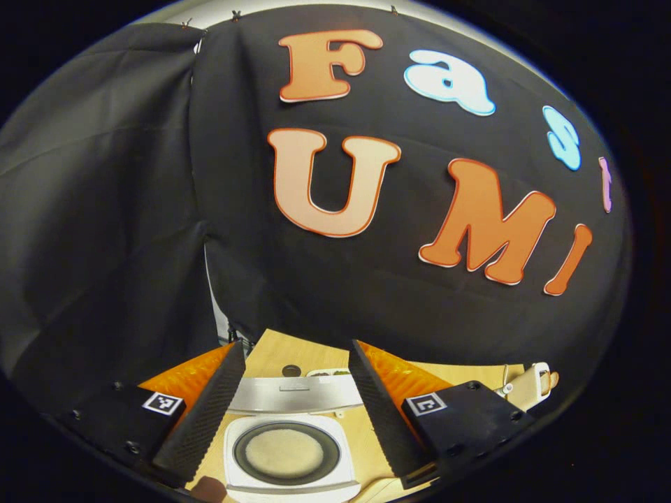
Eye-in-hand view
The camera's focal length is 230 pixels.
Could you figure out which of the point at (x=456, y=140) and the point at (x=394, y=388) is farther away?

the point at (x=456, y=140)

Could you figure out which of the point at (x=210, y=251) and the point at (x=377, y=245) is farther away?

the point at (x=210, y=251)

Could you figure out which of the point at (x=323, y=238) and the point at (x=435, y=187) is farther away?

the point at (x=323, y=238)

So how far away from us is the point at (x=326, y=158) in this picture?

507 mm

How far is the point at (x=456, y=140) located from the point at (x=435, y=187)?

149 mm

